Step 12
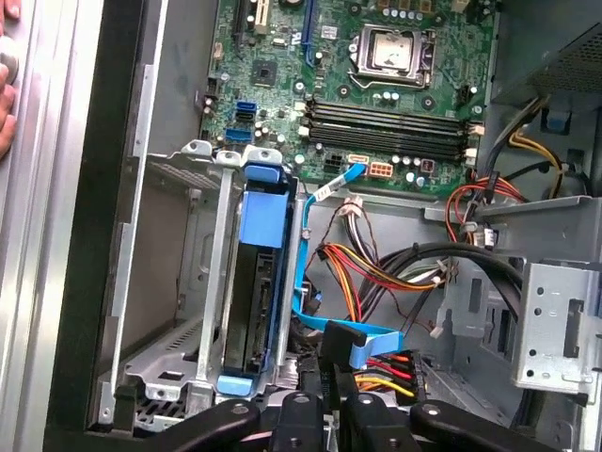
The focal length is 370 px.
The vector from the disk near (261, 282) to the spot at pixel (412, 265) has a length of 18 cm.
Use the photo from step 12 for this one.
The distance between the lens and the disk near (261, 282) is 19 cm.
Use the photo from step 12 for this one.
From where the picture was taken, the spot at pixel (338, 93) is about 33 cm away.
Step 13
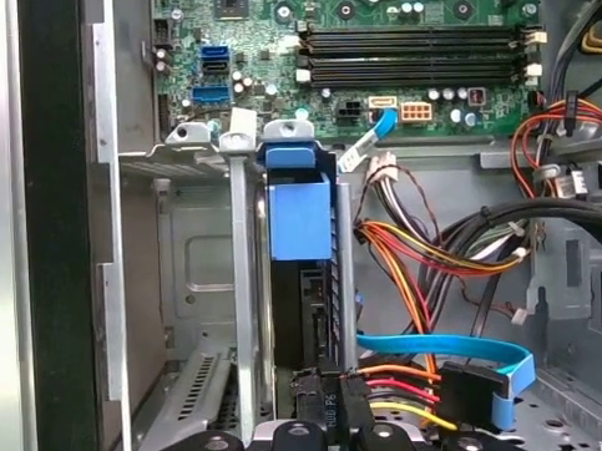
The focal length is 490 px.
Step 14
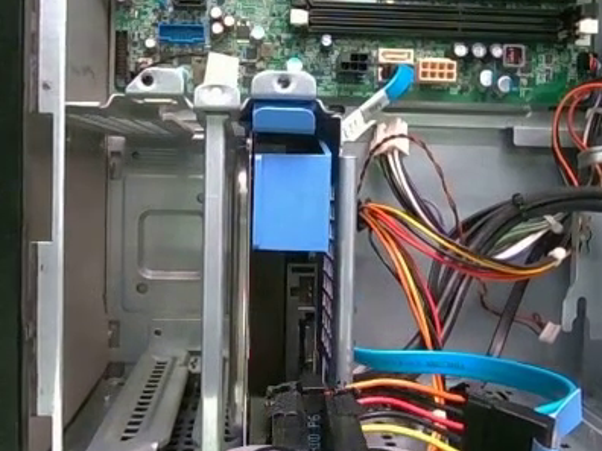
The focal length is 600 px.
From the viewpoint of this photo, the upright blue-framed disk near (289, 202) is 17 cm away.
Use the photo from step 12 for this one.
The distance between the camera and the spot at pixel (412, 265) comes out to 32 cm.
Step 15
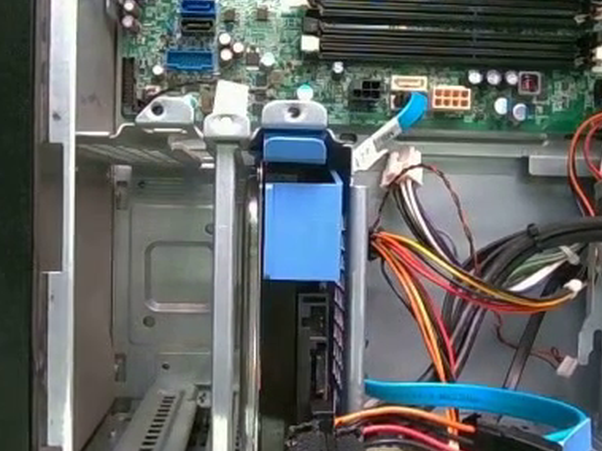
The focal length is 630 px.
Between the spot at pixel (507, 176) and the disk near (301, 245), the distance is 20 cm.
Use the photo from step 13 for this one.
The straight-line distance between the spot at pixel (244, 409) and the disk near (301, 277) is 5 cm.
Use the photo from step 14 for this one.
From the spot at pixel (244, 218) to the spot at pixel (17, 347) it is 7 cm.
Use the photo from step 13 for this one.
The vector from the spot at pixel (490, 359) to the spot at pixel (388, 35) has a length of 21 cm.
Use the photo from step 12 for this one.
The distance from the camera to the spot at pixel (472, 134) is 32 cm.
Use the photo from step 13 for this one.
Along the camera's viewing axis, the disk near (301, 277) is 18 cm out.
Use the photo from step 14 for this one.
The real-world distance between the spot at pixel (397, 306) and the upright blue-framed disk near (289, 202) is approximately 18 cm.
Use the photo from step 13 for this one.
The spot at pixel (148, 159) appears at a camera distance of 18 cm.
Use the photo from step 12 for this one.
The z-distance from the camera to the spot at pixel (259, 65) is 33 cm.
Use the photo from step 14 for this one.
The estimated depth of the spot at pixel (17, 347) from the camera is 15 cm.
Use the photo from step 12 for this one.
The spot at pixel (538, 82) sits 30 cm from the camera.
